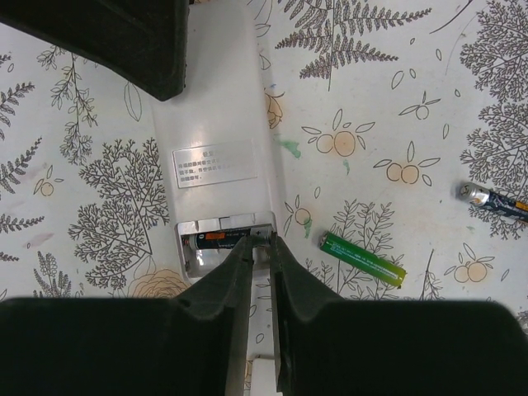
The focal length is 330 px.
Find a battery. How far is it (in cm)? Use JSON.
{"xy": [332, 245], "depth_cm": 15.8}
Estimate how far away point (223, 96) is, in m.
0.150
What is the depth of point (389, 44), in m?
0.161
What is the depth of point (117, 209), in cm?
17.4
